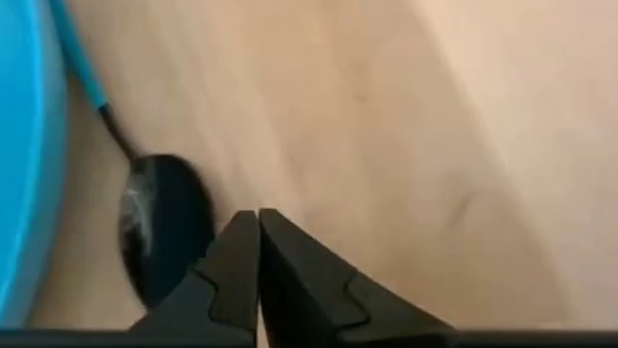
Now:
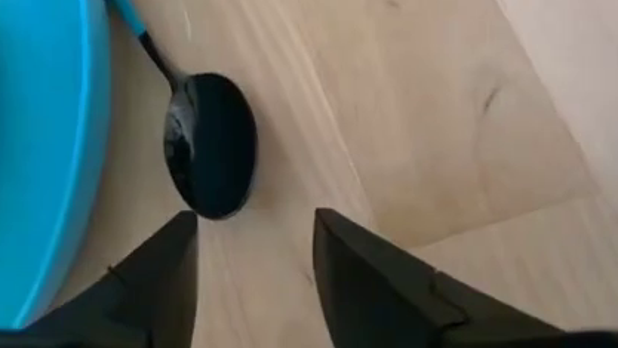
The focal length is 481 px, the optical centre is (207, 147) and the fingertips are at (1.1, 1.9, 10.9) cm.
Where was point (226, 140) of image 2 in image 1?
[184, 239]
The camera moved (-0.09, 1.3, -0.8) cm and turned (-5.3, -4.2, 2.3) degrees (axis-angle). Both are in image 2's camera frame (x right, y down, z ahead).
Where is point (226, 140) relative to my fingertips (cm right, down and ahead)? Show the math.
In image 1: (184, 239)
Lens distortion: small
With the camera's turn undone = (184, 239) rotated by (5.3, 4.2, -2.3) degrees = (222, 194)
Disparity in y = 194 − 140 = 54 px
Pixels from centre = 194 − 147 = 47 px
Depth = (focal length × move down − pixels from centre × move ahead) / disparity = (481 × 1.3 − 47 × (-0.8)) / 54 = (625.3 − (-37.6)) / 54 = 662.9 / 54 = 12.3 cm
Right of the camera = (x − centre x) × depth / focal length = (226 − 207) × 12.3 / 481 = 0.5 cm
Down from the camera = (y − centre y) × depth / focal length = (140 − 147) × 12.3 / 481 = -0.2 cm
From the fingertips = (right, down, depth) − fingertips = (0.5, -0.2, 12.3) − (1.1, 1.9, 10.9) = (-0.6, -2.1, 1.4) cm
Is that point where the fingertips would close? no
